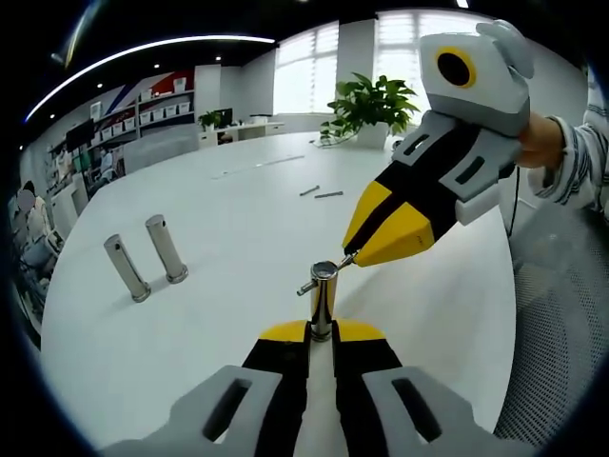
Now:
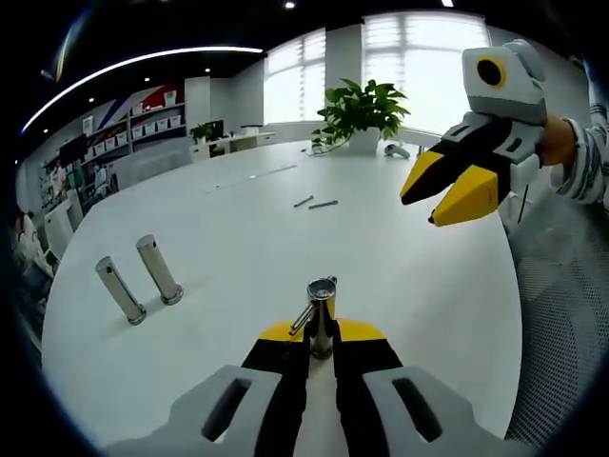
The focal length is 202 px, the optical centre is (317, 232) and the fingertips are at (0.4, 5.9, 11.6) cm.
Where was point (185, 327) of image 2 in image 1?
[188, 306]
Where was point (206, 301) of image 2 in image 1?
[210, 282]
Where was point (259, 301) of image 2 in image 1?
[261, 284]
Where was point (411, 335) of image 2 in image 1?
[409, 335]
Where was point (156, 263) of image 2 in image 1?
[164, 242]
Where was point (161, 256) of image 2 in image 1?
[169, 235]
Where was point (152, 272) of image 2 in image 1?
[159, 251]
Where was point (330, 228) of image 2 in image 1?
[334, 217]
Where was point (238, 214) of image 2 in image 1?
[244, 200]
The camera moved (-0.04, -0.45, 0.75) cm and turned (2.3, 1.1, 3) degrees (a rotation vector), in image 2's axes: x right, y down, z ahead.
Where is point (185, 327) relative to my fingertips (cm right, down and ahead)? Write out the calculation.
Same point in image 1: (188, 306)
Lens distortion: too large to triangulate
Estimated depth ≈ 12.7 cm
Right of the camera ≈ -11.0 cm
Down from the camera ≈ 7.8 cm
From the fingertips = (right, down, depth) - fingertips = (-11.0, 7.8, 12.7) - (0.4, 5.9, 11.6) = (-11.4, 1.9, 1.1) cm
Is that point where the fingertips would close? no
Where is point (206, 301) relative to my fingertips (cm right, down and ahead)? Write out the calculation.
Same point in image 1: (210, 282)
Lens distortion: too large to triangulate
Estimated depth ≈ 15.4 cm
Right of the camera ≈ -10.0 cm
Down from the camera ≈ 6.1 cm
From the fingertips = (right, down, depth) - fingertips = (-10.0, 6.1, 15.4) - (0.4, 5.9, 11.6) = (-10.4, 0.2, 3.8) cm
Is that point where the fingertips would close? no
